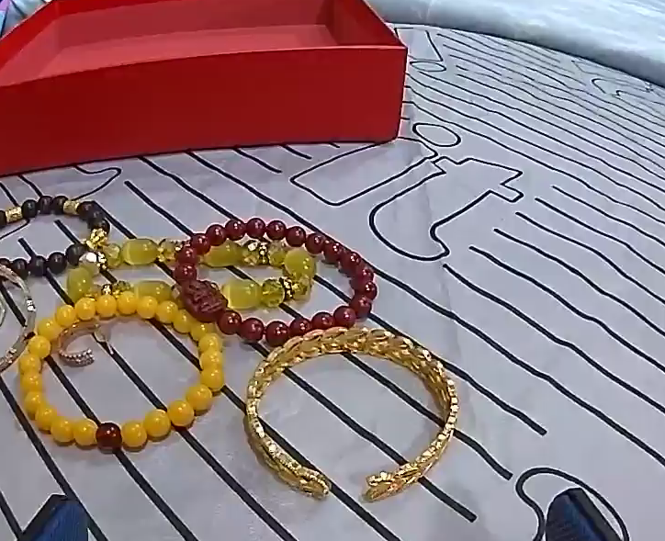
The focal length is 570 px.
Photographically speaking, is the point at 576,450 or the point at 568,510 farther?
the point at 576,450

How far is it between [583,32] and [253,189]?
38.7 cm

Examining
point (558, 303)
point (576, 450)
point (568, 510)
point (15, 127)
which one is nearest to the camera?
point (568, 510)

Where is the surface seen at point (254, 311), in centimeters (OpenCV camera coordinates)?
(-2.6, 1.4, 19.1)

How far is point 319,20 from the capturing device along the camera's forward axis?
456 mm

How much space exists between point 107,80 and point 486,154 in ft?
0.622

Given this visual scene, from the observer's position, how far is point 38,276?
0.201 m

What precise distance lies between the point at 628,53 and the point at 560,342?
1.322 ft

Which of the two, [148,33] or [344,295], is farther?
[148,33]

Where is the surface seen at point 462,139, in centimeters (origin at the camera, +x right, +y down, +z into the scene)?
(6.9, -7.2, 29.6)

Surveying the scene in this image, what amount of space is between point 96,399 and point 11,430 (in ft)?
0.096

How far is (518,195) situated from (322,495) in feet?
0.568

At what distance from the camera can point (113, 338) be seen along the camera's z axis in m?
0.178

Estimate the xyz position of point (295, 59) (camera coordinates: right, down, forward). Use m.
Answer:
(-0.016, -0.097, 0.247)

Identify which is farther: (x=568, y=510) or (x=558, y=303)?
(x=558, y=303)

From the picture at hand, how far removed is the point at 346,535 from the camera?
12.9 centimetres

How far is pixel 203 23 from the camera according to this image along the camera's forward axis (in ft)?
1.465

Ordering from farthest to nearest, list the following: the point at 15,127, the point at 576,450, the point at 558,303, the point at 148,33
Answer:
the point at 148,33 → the point at 15,127 → the point at 558,303 → the point at 576,450

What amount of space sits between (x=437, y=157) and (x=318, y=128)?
0.060 metres

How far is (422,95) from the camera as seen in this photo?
0.339m

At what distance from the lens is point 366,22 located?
336 mm

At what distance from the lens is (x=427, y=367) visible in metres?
0.170

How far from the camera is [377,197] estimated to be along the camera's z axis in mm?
245
